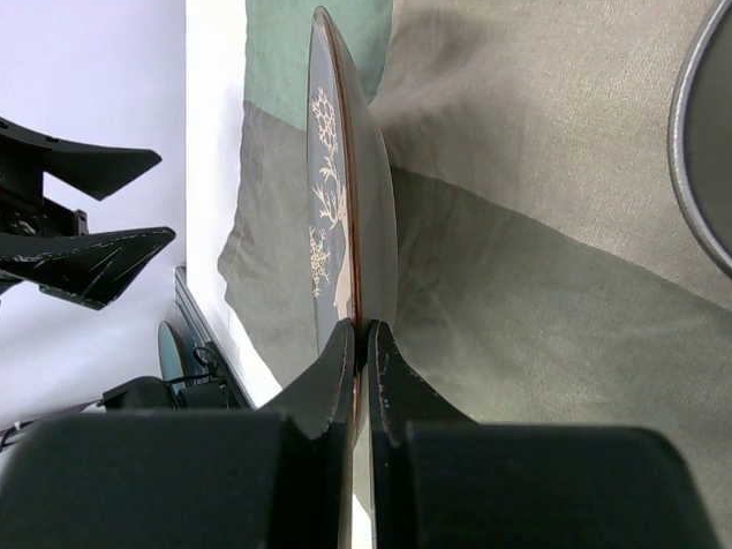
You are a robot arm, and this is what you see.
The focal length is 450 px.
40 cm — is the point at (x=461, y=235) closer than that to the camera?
yes

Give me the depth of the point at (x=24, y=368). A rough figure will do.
About 76 cm.

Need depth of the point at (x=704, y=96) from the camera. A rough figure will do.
It's about 8 cm away.

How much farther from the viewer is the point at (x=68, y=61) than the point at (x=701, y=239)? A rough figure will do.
About 51 cm further away.

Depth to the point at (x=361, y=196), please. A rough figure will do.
Close to 14 cm.

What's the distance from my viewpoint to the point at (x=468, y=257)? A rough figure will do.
Somewhere near 23 cm.

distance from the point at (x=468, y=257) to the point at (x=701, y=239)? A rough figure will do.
I get 14 cm.

